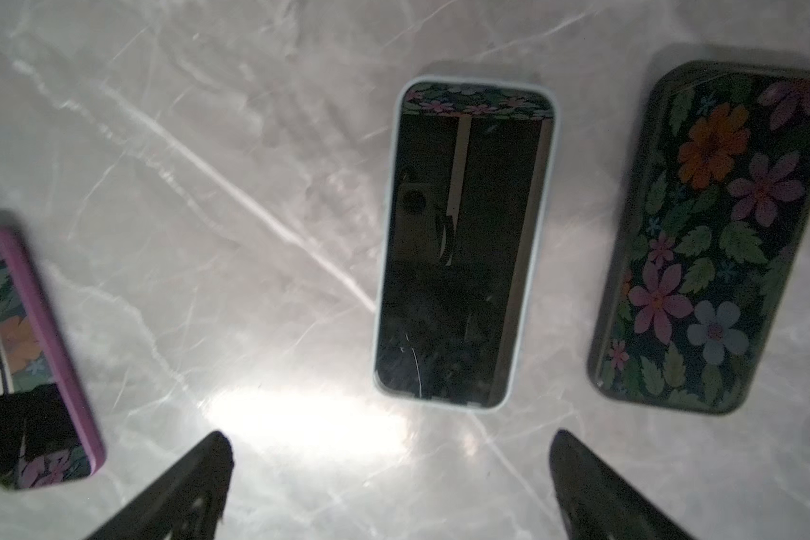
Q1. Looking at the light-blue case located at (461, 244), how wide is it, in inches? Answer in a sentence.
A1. A grasp on the light-blue case located at (461, 244) requires a jaw opening of about 2.8 inches.

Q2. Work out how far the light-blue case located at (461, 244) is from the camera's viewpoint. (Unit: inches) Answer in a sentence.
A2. The depth of the light-blue case located at (461, 244) is 6.2 inches.

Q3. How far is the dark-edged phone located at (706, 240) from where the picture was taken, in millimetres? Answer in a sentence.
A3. Relative to the camera, the dark-edged phone located at (706, 240) sits at a depth of 145 millimetres.

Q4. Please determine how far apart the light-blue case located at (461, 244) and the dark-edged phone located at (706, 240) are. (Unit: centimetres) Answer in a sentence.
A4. From the light-blue case located at (461, 244) to the dark-edged phone located at (706, 240) it is 10.8 centimetres.

